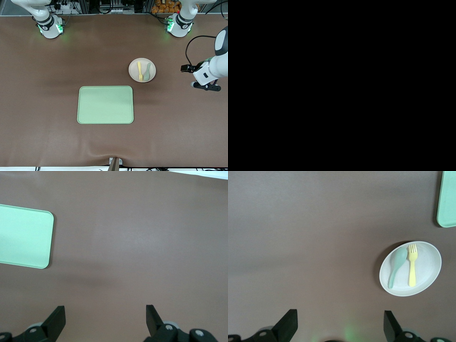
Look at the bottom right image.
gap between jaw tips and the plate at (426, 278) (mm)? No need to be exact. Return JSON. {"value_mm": 429}
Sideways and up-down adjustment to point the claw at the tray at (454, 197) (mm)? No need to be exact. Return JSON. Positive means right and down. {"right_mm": 287, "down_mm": -215}
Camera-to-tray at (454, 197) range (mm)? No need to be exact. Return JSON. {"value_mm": 385}
